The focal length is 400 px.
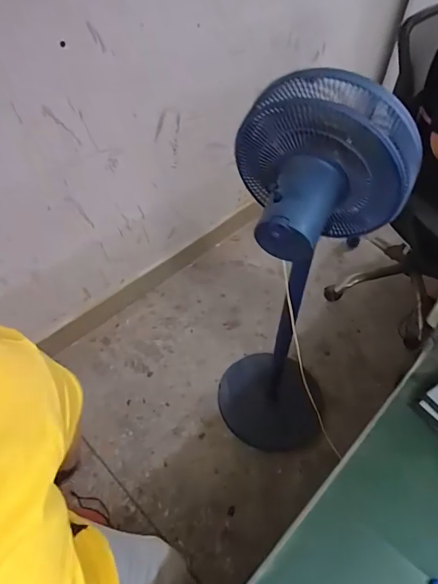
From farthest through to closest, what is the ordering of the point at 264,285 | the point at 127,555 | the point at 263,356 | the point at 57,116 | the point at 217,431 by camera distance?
1. the point at 264,285
2. the point at 263,356
3. the point at 217,431
4. the point at 57,116
5. the point at 127,555

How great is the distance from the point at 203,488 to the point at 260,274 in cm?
87.5

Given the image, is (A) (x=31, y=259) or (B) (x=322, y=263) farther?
(B) (x=322, y=263)

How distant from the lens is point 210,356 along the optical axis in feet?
4.623

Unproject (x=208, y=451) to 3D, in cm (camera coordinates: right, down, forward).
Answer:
(-3.0, 46.2, 117.0)

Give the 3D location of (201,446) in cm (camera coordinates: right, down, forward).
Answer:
(-5.1, 45.3, 118.1)

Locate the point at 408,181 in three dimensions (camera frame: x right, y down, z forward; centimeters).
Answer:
(29.4, -17.1, 62.6)

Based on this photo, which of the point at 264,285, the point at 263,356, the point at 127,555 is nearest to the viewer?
the point at 127,555

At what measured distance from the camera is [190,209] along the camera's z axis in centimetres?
151.8

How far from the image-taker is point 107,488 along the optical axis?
110.6 cm

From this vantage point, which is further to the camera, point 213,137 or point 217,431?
point 213,137

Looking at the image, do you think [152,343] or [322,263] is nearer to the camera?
[152,343]

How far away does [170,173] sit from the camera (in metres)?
1.396

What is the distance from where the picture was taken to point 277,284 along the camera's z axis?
162.5cm

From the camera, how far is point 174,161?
1.377 metres

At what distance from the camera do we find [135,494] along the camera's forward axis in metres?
1.090

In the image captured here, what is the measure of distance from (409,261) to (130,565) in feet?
4.368

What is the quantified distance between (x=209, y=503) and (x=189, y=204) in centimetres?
99.5

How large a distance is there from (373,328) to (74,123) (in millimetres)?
1119

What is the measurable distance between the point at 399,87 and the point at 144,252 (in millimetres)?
959

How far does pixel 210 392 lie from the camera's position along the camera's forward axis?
130.8 centimetres

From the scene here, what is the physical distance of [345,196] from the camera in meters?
0.677

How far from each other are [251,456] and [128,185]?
2.969 feet
